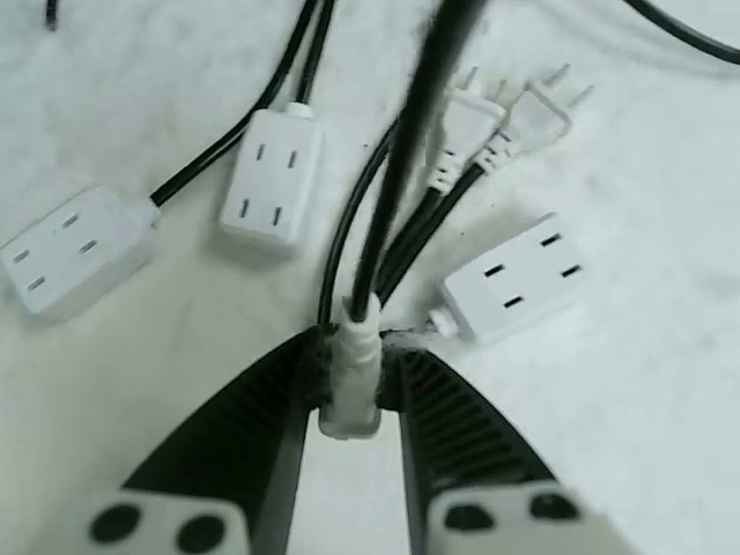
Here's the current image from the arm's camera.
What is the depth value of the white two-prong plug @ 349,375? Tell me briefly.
The range from the camera to the white two-prong plug @ 349,375 is 12.1 cm.
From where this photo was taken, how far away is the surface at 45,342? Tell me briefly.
The camera sees the surface at 45,342 at a depth of 19.6 cm.
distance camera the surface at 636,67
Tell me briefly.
In camera coordinates, the surface at 636,67 has a depth of 20.8 cm.
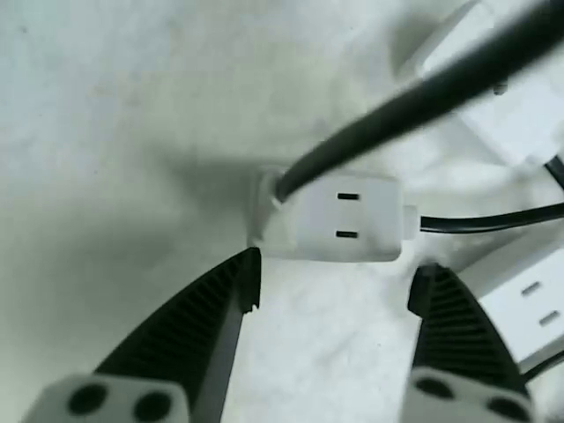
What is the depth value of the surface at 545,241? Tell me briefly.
The range from the camera to the surface at 545,241 is 13.8 cm.
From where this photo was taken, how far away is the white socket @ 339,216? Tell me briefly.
The camera sees the white socket @ 339,216 at a depth of 12.5 cm.
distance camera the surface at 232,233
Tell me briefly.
In camera coordinates, the surface at 232,233 has a depth of 14.4 cm.
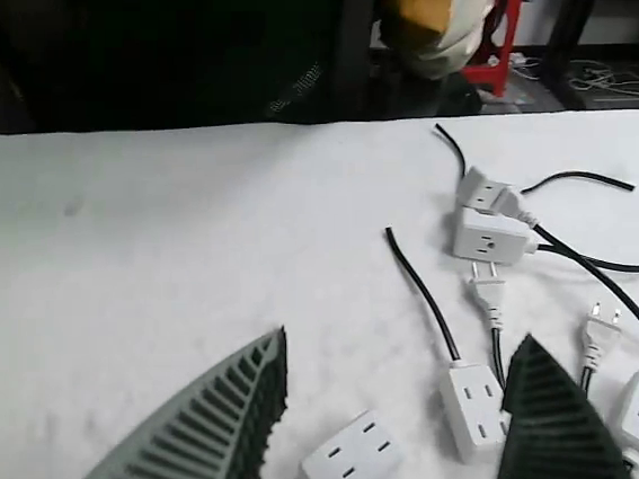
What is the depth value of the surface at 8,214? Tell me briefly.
The range from the camera to the surface at 8,214 is 34.4 cm.
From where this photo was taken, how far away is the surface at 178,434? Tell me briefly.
The camera sees the surface at 178,434 at a depth of 9.0 cm.
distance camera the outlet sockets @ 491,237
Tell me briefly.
In camera coordinates, the outlet sockets @ 491,237 has a depth of 33.7 cm.
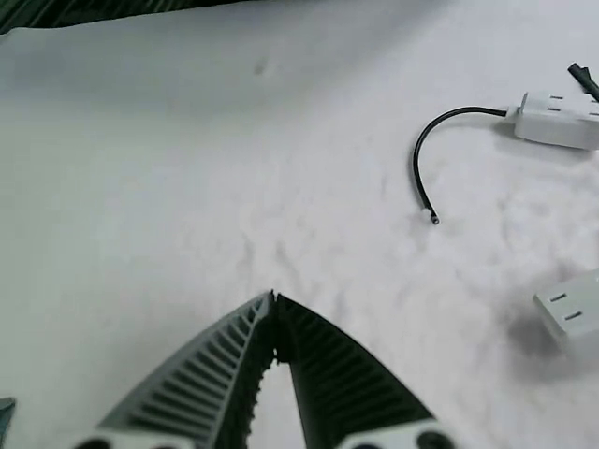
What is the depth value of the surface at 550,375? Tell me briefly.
The range from the camera to the surface at 550,375 is 17.6 cm.
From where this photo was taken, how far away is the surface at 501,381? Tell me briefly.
The camera sees the surface at 501,381 at a depth of 17.8 cm.
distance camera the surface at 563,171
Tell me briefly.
In camera coordinates, the surface at 563,171 has a depth of 21.9 cm.
